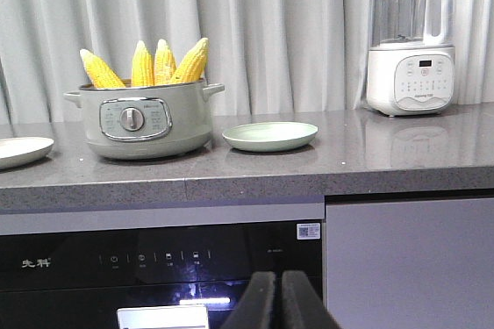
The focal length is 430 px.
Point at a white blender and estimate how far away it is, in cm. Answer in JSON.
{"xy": [411, 55], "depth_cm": 109.9}
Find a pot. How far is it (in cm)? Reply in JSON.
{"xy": [153, 121], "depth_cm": 75.7}
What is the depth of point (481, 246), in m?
0.792
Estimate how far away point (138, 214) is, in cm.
72.9
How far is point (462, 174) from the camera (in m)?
0.724
